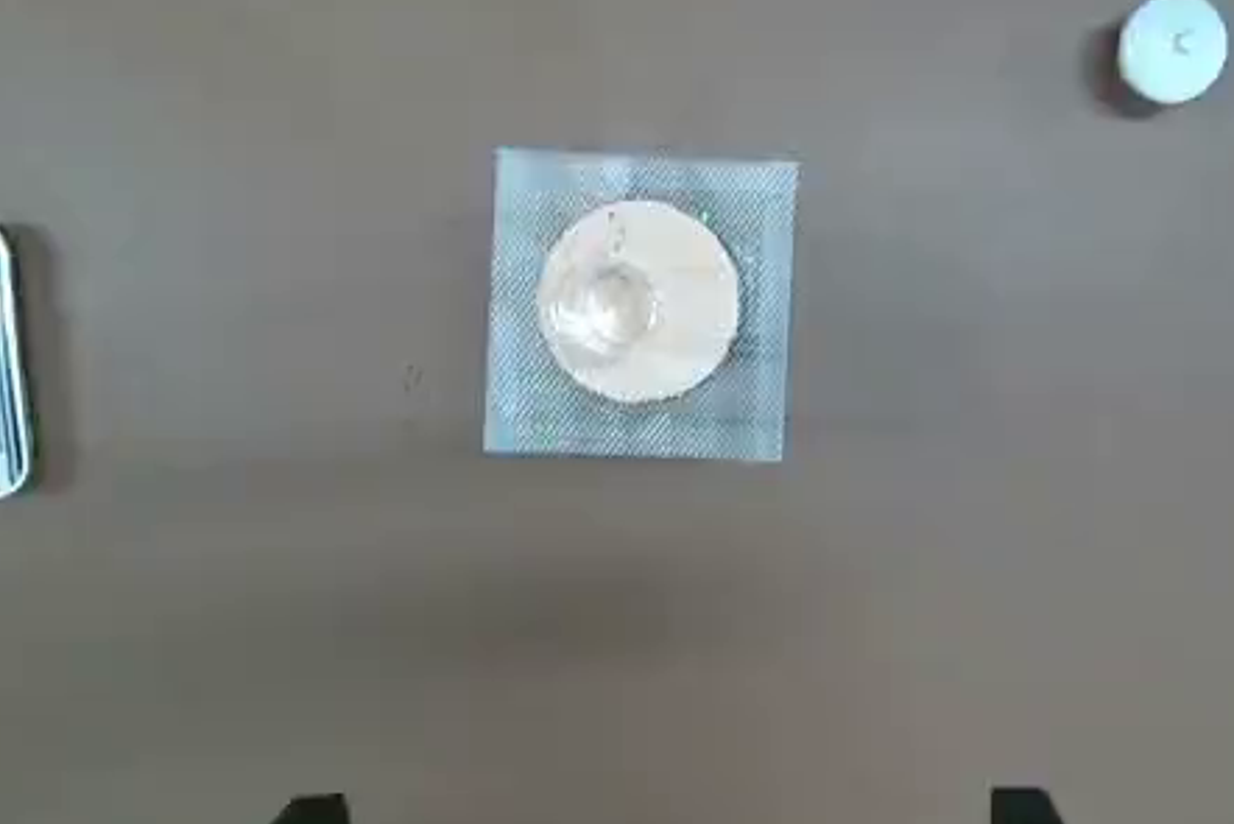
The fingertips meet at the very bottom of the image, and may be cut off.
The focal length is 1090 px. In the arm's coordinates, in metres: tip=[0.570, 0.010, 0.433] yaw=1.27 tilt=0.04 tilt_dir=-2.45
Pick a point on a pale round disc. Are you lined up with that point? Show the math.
Pale round disc: at (640, 303)
Where the gripper would land: (756, 446)
Offset right in the image ≈ -0.043 m
Offset up in the image ≈ 0.076 m
Image right, in the arm's axes = (cos(yaw), sin(yaw)) = (cos(1.27), sin(1.27)) = (0.296, 0.955)
Image up, in the arm's axes = (-sin(yaw), cos(yaw)) = (-0.955, 0.296)
Move = offset right · image right + offset up · image up = -0.043 · (0.296, 0.955) + 0.076 · (-0.955, 0.296) = (-0.085, -0.019) m
Goal = tip + move = (0.570, 0.010) + (-0.085, -0.019) = (0.485, -0.009) m
Distance to move = √((-0.085)² + (-0.019)²) = 0.087 m
Lined up (within 0.02 m)? 0.087 ≥ 0.02, so no
